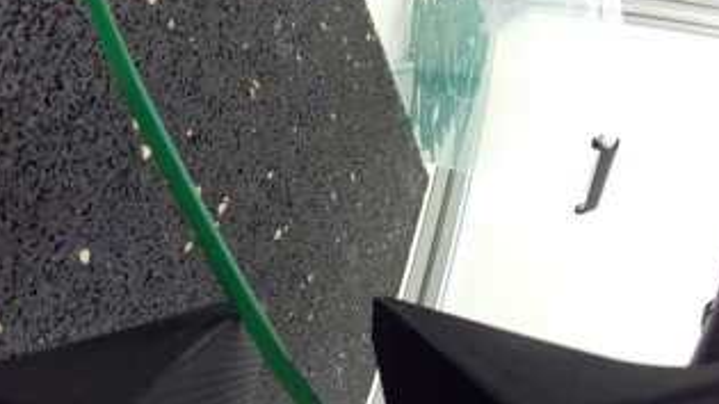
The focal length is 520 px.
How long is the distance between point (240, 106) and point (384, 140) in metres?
0.18

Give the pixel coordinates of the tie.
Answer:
(188, 195)

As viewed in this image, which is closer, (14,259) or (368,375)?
(14,259)

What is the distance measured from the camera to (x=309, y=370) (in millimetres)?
311

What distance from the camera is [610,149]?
32.9cm

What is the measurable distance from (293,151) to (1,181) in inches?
6.08

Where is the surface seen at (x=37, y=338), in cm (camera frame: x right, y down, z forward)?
(-9.0, 4.0, 12.2)

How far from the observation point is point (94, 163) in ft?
0.44

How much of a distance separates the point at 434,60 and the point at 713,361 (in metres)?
0.28

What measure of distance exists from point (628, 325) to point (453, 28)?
0.38 m

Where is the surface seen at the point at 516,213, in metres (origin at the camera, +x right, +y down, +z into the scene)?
(0.191, 0.015, 0.612)

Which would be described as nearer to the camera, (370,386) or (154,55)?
(154,55)

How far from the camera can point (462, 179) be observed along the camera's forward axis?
0.60 meters

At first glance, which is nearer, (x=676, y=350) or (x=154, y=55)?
(x=154, y=55)

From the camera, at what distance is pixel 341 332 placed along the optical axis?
0.35 meters

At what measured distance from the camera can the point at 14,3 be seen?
0.10 metres

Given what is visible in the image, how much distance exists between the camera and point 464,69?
364mm

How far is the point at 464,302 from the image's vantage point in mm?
586
